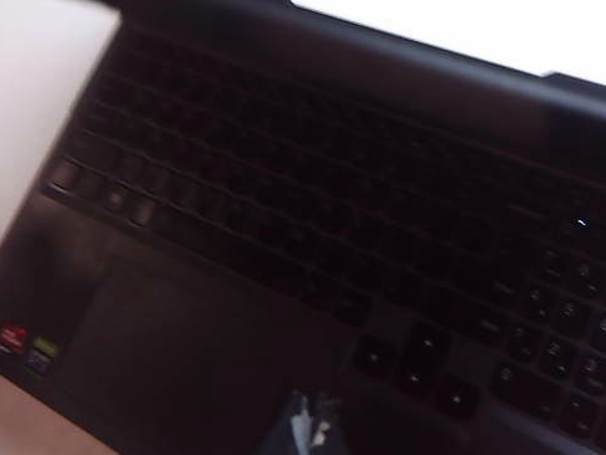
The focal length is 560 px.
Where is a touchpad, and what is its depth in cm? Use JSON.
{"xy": [186, 373], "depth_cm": 29.0}
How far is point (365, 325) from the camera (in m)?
0.275
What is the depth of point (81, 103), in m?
0.347
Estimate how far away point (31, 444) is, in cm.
30.7
